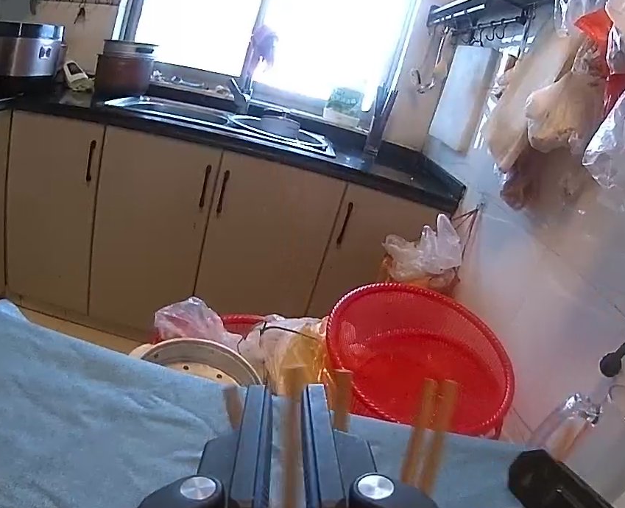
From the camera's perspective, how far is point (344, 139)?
170.4cm

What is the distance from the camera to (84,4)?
1.493 meters

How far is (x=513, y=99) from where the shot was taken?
91.5 centimetres

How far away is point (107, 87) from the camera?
4.773 ft

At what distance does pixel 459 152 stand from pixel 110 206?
109.7 centimetres

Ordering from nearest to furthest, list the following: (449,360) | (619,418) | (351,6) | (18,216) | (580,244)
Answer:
1. (619,418)
2. (580,244)
3. (449,360)
4. (18,216)
5. (351,6)

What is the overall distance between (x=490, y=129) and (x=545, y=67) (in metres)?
0.220

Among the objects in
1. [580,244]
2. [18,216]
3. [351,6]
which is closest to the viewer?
[580,244]

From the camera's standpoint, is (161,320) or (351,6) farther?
(351,6)

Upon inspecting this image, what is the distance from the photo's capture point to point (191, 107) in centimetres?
153.1

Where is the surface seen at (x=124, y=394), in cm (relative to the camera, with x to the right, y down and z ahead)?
(-16.5, 12.3, 36.1)

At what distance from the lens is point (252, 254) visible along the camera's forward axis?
135.3cm

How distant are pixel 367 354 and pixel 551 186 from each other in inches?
19.80

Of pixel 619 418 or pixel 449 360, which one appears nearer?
pixel 619 418

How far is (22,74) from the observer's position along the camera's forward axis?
112.2 centimetres

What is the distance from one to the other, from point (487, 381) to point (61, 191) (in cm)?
128.7

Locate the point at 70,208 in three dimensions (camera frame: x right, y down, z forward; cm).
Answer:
(-76.2, -15.3, 128.2)

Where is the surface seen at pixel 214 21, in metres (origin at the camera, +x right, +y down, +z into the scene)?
(-0.387, -0.959, 1.653)

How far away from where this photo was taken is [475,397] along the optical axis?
0.725 metres

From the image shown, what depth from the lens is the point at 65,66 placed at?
1.485m

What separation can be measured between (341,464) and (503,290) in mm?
943

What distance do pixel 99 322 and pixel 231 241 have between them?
0.582 m

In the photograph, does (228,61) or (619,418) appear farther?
(228,61)
